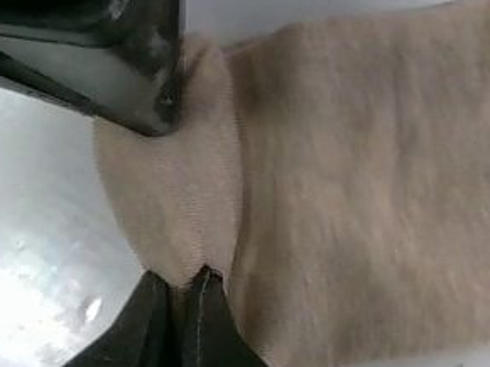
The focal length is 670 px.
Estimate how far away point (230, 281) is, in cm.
15.2
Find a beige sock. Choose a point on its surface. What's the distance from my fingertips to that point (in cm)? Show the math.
Where the fingertips would meet: at (182, 290), depth ≈ 14.9 cm
Beige sock: at (453, 173), depth ≈ 15.2 cm
Forward = object depth - fingertip depth = 15.2 - 14.9 = 0.3 cm
Right of the fingertips ≈ 6.2 cm
Down from the fingertips ≈ -2.6 cm
Total distance = sqrt(forward^2 + right^2 + down^2) = sqrt(0.3^2 + 6.2^2 + (-2.6)^2) = 6.7 cm
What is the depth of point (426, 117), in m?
0.15
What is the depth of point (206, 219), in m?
0.14
